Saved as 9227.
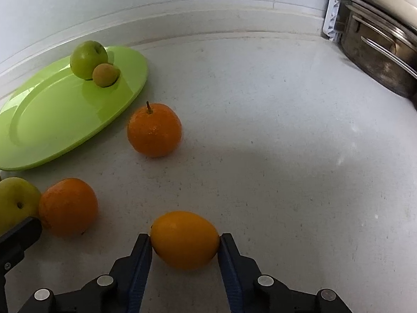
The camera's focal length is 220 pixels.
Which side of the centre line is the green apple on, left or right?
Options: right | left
left
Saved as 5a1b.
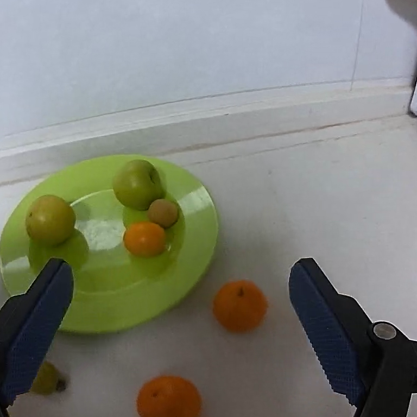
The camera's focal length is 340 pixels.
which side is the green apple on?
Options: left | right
left
